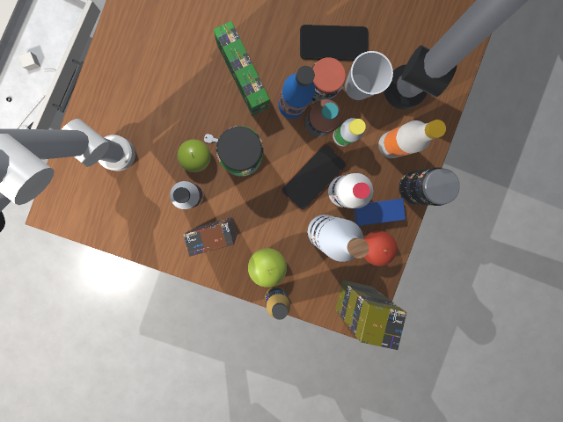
the depth at the jar @ <239, 150>?
[A] 77 centimetres
[B] 41 centimetres
[A] 77 centimetres

what depth is the point at <318, 345> at
[A] 244 centimetres
[B] 173 centimetres
[B] 173 centimetres

Compute the depth of the point at <123, 153> in camera coordinates.
[A] 184 centimetres
[B] 87 centimetres
[B] 87 centimetres

The bottle @ <322, 118> is how far from the camera?
[A] 120 centimetres
[B] 80 centimetres
[B] 80 centimetres

Find the distance between the box @ <370, 315> and the camera.
[A] 73 centimetres
[B] 150 centimetres
[A] 73 centimetres

What's the depth to the point at <282, 78>?
[A] 92 centimetres
[B] 214 centimetres
[C] 60 centimetres
[D] 140 centimetres
[A] 92 centimetres

Pick the nearer of the point at <523, 134> and the point at <384, 63>.
[A] the point at <523, 134>
[B] the point at <384, 63>
[B] the point at <384, 63>

